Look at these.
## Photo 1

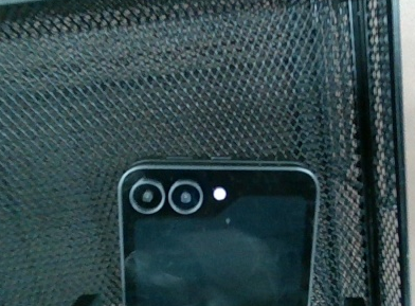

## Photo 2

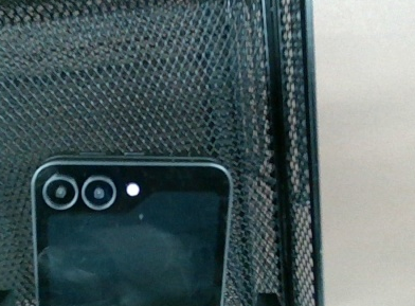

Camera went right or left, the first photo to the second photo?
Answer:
Right.
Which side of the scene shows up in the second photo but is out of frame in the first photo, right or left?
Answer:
Right.
